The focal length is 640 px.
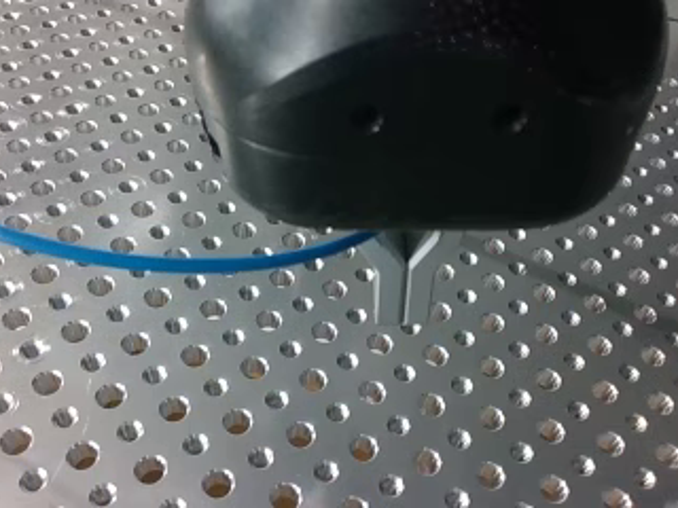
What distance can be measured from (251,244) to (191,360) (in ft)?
0.177

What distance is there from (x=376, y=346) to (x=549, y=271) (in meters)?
0.081

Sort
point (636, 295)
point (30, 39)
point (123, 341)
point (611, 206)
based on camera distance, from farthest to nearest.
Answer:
point (30, 39) > point (611, 206) > point (636, 295) > point (123, 341)

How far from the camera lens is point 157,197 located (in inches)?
10.05

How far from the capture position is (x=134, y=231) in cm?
24.2

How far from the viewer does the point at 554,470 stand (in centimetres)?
19.6

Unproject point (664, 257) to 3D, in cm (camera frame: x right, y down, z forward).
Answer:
(13.5, 0.1, 26.5)

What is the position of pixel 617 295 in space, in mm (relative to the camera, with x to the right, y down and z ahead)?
(108, 16, 248)

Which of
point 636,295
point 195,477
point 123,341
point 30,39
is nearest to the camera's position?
point 195,477

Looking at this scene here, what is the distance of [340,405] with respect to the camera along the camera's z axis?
203 millimetres

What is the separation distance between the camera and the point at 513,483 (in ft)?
0.630

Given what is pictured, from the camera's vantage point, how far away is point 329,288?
0.236 m

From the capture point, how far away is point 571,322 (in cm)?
23.6

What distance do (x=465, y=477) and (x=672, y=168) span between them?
0.655 ft

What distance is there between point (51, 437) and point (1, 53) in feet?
0.660

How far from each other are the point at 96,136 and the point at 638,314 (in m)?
0.230

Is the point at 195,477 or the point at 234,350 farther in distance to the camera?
the point at 234,350

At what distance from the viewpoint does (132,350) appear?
0.210 m

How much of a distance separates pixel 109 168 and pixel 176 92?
58 mm

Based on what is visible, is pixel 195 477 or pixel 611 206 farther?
pixel 611 206

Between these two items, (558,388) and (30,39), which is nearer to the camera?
(558,388)

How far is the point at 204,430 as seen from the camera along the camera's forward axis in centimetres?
19.3

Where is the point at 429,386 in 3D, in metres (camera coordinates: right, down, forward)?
(0.030, 0.044, 0.211)
